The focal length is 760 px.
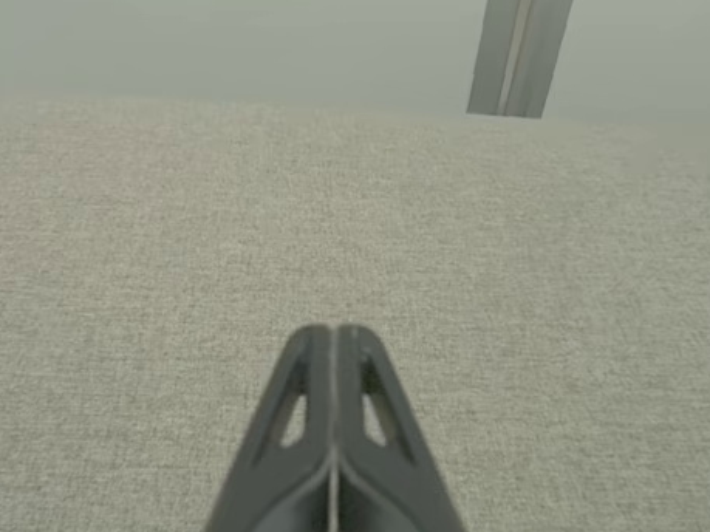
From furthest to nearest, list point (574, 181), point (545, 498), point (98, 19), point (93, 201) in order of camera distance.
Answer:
point (98, 19) → point (574, 181) → point (93, 201) → point (545, 498)

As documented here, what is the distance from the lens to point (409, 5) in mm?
730

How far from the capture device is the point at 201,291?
283 mm

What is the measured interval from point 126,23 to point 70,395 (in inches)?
22.40

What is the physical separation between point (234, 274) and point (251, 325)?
0.032m

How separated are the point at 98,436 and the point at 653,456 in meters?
0.171

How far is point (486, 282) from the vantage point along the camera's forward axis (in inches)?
11.93

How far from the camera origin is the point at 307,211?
1.105ft

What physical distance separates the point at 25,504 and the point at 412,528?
16.8 centimetres

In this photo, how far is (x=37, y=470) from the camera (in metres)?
0.212

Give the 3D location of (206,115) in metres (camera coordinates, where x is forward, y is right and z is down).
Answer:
(0.428, -0.084, -0.085)

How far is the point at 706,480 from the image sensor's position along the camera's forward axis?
23.2cm

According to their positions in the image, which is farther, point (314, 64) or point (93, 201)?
point (314, 64)

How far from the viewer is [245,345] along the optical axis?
10.25 inches

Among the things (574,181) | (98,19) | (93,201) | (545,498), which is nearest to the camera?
(545,498)

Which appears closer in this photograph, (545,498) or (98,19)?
(545,498)

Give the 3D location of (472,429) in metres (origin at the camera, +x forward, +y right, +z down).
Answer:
(0.239, 0.037, 0.051)

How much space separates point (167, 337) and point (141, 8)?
0.542 m

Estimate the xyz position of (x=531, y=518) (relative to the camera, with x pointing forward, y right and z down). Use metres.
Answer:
(0.215, 0.050, 0.072)

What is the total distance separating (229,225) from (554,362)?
0.470 feet

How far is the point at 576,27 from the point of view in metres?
0.741

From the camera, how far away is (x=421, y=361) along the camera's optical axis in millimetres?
262
